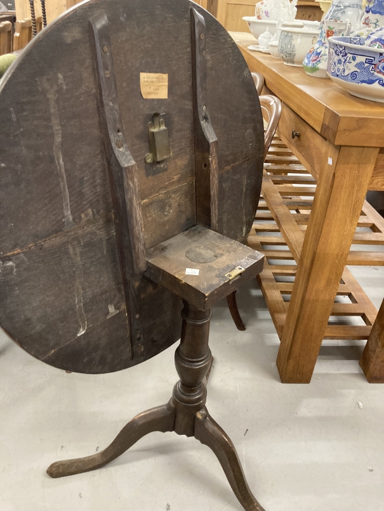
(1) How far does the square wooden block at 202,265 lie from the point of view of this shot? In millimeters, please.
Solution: Maybe 1294 mm.
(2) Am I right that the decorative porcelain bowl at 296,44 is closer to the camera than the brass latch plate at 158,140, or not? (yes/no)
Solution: no
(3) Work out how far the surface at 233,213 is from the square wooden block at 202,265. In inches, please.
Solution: approx 11.4 in
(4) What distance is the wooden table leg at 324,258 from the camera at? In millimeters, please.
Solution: It's roughly 1712 mm from the lens.
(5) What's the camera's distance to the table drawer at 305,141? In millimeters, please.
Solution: The table drawer at 305,141 sits about 1778 mm away.
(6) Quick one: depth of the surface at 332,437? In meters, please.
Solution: The camera is 1.812 m from the surface at 332,437.
